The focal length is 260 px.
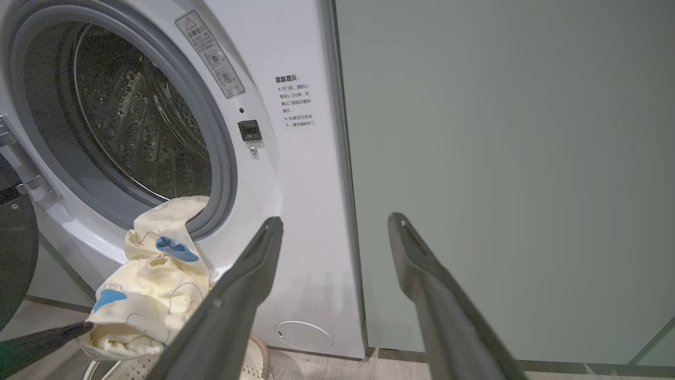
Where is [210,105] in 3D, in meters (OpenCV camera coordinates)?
(-0.136, -0.092, 0.279)

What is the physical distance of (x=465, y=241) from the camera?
29.5 cm

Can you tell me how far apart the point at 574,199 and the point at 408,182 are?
16.4cm

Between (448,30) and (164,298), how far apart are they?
1.559 ft

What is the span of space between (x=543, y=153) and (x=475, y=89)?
0.09m

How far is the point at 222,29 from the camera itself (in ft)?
0.72

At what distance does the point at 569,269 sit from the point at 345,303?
0.29m

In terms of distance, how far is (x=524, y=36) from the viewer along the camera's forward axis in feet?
0.61

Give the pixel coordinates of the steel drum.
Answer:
(127, 121)

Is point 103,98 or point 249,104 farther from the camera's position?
point 103,98

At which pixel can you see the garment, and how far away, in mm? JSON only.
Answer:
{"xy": [153, 280], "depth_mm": 380}

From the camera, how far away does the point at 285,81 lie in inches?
9.11

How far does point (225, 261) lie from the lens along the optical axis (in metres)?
0.42

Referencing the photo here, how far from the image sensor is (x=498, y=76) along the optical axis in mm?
202

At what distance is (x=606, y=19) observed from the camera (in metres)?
0.17

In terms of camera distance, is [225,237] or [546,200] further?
[225,237]

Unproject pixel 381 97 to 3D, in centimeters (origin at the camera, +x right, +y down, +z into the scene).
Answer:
(4.1, -8.1, 22.5)

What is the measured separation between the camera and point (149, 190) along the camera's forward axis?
482 millimetres

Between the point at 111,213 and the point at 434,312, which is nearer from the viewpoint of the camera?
the point at 434,312
